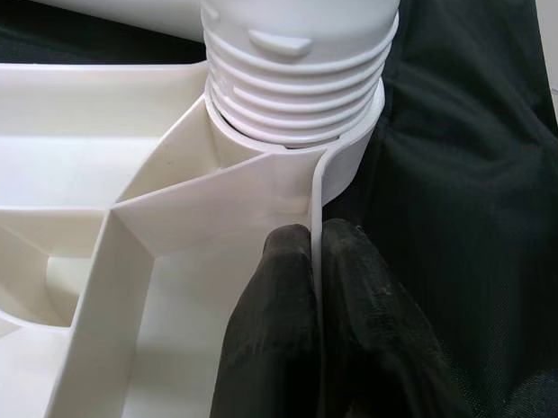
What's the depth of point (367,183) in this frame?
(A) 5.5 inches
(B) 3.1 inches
A
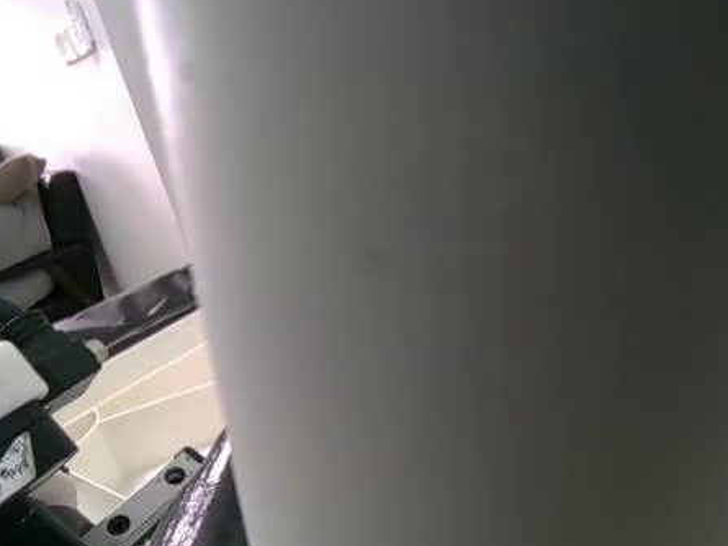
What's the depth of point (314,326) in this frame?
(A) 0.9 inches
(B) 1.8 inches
B
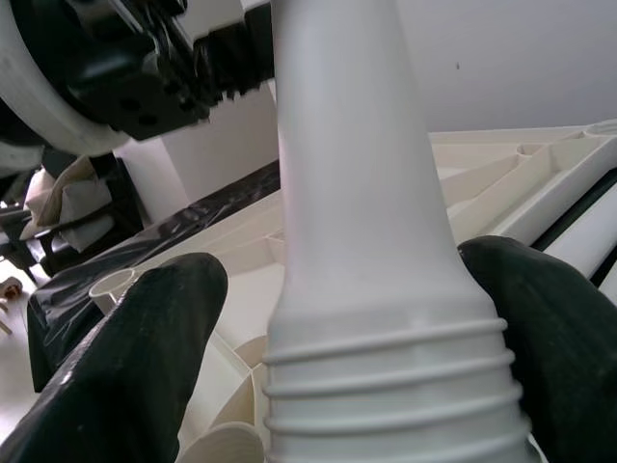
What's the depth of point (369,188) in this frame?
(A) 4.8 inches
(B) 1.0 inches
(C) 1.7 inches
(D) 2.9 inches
D
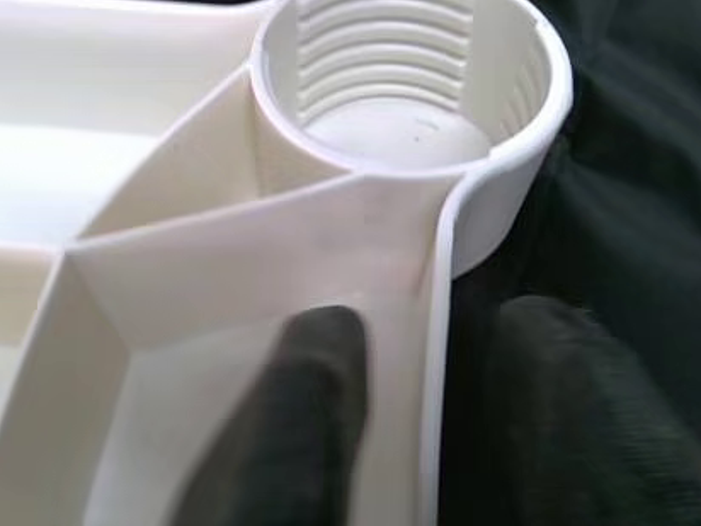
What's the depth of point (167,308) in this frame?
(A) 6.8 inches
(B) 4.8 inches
B
